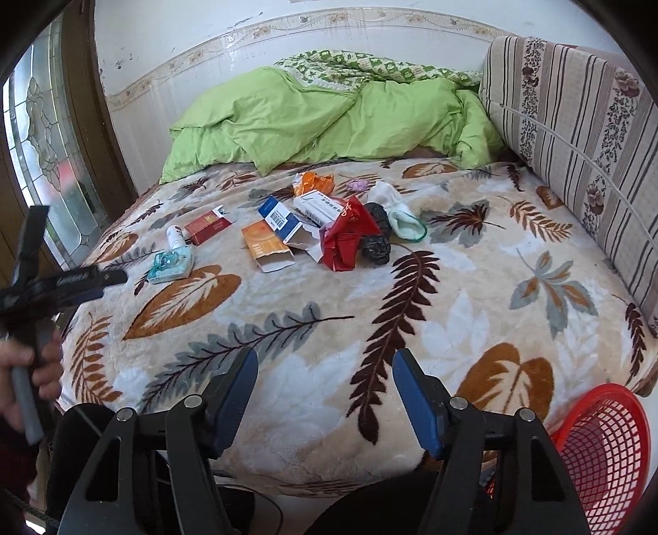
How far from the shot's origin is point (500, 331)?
200 mm

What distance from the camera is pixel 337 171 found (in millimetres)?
562

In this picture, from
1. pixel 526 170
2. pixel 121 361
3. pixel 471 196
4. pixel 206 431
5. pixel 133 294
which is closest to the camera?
pixel 206 431

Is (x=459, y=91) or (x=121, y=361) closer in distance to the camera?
(x=121, y=361)

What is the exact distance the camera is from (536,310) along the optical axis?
206mm

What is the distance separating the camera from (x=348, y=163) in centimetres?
61.0

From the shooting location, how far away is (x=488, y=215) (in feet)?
1.173

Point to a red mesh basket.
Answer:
(605, 444)

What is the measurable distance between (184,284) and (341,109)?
23.46 inches

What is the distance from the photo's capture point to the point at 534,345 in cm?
18.0

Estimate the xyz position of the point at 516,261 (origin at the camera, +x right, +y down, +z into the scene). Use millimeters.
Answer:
(258, -31, 269)

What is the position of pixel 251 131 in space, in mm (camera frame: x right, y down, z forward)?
(-199, -416, 579)

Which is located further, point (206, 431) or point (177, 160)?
point (177, 160)

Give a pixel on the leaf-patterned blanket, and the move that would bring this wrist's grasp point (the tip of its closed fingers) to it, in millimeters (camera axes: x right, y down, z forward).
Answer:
(287,329), offset (-37, 7, 111)

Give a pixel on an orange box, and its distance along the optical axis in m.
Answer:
(265, 244), 0.323 m

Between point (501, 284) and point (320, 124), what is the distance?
0.586 metres

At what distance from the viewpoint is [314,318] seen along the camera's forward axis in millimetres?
247

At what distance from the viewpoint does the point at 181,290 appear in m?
0.307

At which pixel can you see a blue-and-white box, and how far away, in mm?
[284, 219], 332 mm

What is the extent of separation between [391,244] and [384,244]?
56 millimetres

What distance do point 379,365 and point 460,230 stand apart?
250 millimetres

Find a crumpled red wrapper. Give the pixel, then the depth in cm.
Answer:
[350,236], 27.1 cm
